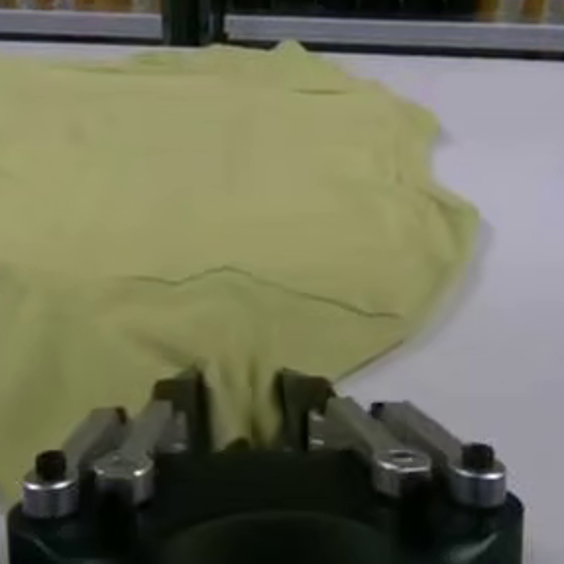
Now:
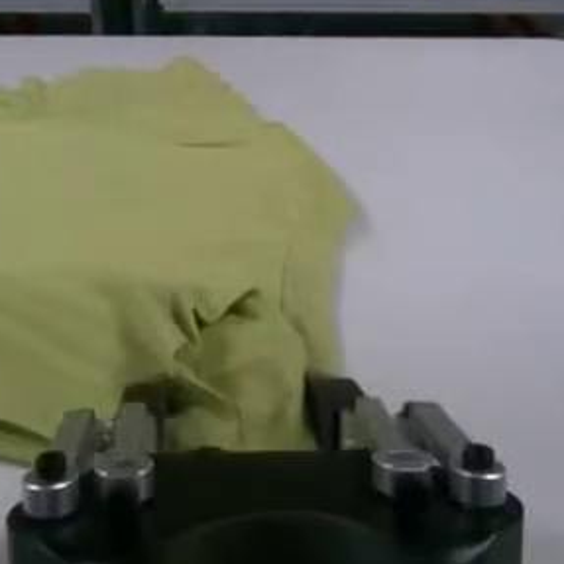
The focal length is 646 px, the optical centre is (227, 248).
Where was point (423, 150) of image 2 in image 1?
[471, 151]
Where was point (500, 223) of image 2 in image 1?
[539, 211]
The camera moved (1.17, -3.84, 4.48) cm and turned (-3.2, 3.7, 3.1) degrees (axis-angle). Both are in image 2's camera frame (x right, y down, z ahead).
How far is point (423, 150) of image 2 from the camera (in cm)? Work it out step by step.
In image 1: (471, 151)
Lens distortion: small
With the camera's turn undone = (471, 151) rotated by (3.2, -3.7, -3.1) degrees = (420, 104)
Parallax in y = 104 - 150 = -46 px
Pixels from centre = 104 - 248 = -144 px
Depth = (focal length · move down - pixels from centre · move ahead) / parallax = (646 · (-3.84) - (-144) · 4.48) / (-46) = (-2480.64 - (-645.12)) / (-46) = -1835.52 / (-46) = 39.9 cm
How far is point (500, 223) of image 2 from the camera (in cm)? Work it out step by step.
In image 1: (539, 211)
Lens distortion: small
With the camera's turn undone = (539, 211) rotated by (3.2, -3.7, -3.1) degrees = (487, 161)
Parallax in y = 161 - 223 = -62 px
Pixels from centre = 161 - 248 = -87 px
Depth = (focal length · move down - pixels from centre · move ahead) / parallax = (646 · (-3.84) - (-87) · 4.48) / (-62) = (-2480.64 - (-389.76)) / (-62) = -2090.88 / (-62) = 33.7 cm
